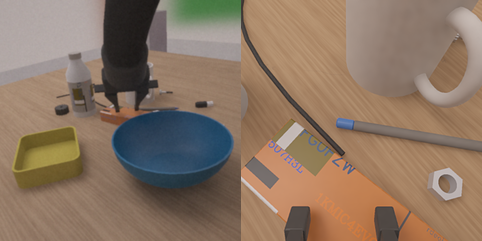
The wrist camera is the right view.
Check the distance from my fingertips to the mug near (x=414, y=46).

10.3 cm

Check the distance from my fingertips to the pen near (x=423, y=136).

8.3 cm

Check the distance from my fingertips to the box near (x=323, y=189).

1.9 cm

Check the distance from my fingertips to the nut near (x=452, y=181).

8.4 cm

